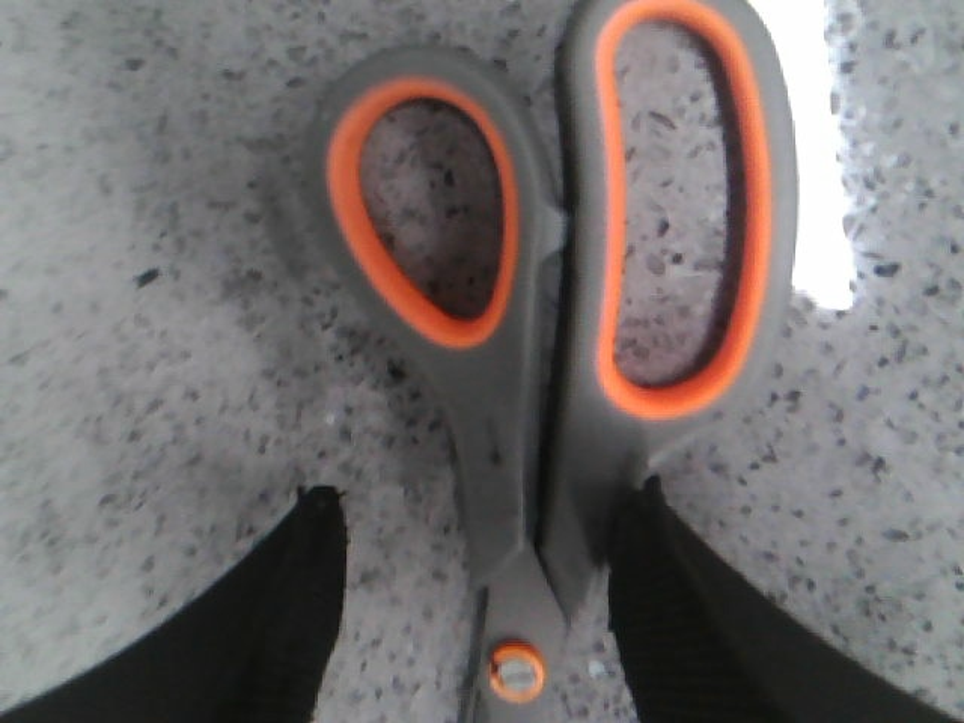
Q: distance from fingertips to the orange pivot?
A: ~3.6 cm
